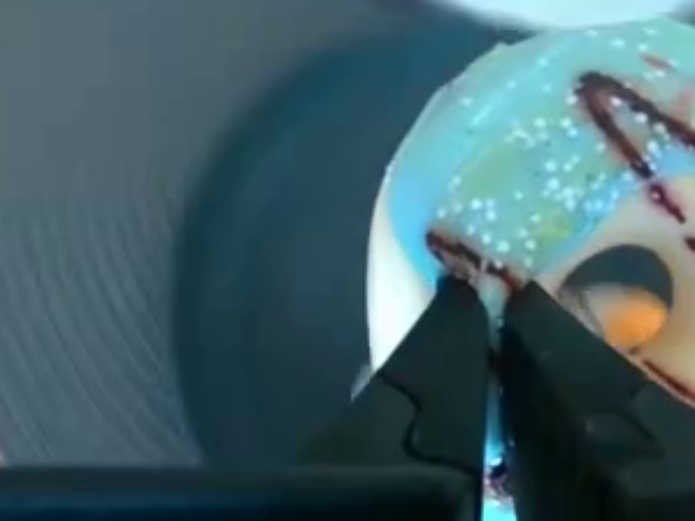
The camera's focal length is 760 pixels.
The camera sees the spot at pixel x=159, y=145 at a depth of 9.8 inches.
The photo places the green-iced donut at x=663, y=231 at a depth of 4.2 inches.
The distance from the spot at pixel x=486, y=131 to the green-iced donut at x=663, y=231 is 1.2 inches.
